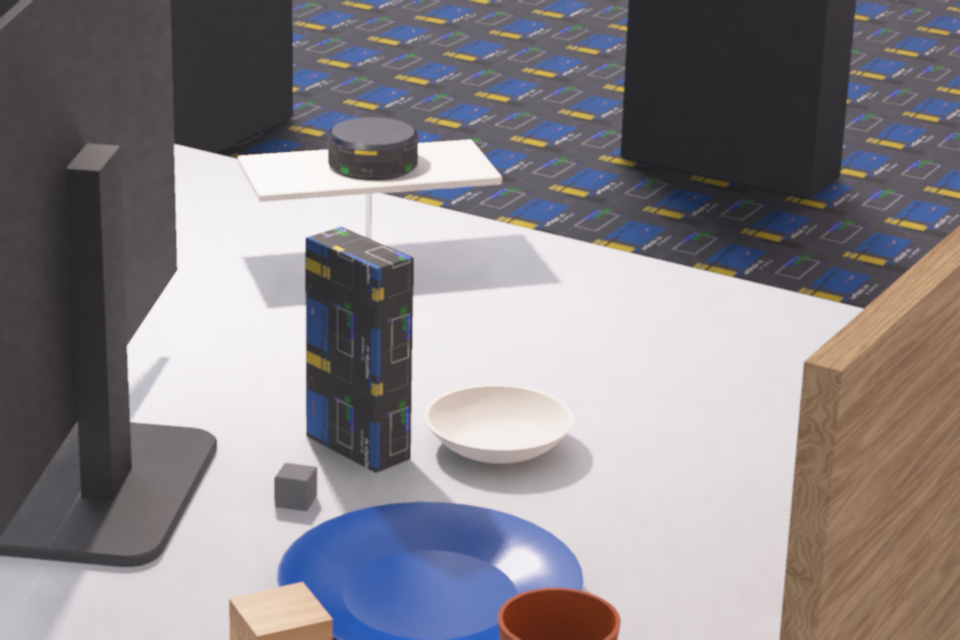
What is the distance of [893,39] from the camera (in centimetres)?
513.7

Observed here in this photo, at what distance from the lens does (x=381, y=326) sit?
73.85 inches

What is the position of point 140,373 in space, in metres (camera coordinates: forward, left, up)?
(2.085, 0.294, -0.046)

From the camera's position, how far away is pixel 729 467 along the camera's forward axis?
1.951m

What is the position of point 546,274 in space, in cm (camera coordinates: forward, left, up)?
(231.2, -6.4, 4.4)

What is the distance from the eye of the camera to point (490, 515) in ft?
5.994

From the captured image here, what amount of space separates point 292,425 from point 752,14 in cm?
234.5

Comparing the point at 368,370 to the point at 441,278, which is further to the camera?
the point at 441,278

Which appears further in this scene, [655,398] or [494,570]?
[655,398]

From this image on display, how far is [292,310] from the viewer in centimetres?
221.7

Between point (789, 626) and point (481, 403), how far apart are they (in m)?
0.803

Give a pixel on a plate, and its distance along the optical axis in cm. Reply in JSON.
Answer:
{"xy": [425, 569], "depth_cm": 177.8}

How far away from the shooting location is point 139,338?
2152 mm

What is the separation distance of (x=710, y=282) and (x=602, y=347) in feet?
0.629

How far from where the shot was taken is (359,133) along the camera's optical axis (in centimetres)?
223.8

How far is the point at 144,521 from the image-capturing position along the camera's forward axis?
182.2 centimetres

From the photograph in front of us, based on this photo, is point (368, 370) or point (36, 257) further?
point (368, 370)

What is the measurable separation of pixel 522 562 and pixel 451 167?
1.912 ft

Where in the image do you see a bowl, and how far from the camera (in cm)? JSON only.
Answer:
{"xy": [498, 422], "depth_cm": 200.3}
